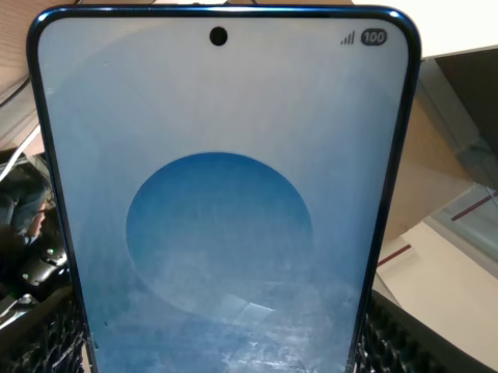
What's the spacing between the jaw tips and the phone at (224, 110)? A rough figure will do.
6 centimetres.

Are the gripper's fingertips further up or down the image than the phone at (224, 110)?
Down.

